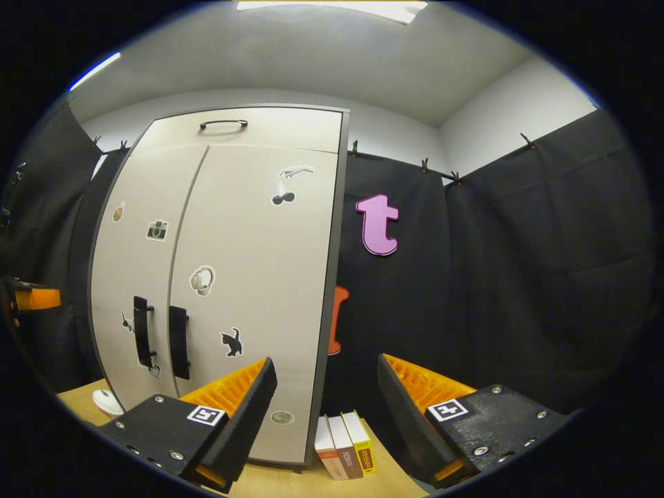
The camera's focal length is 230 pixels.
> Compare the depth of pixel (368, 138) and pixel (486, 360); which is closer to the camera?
Pixel (486, 360).
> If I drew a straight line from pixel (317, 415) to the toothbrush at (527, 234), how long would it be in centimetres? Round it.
There isn't a toothbrush in this view.
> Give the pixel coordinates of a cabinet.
(251, 277)
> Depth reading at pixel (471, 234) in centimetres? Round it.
80 centimetres.
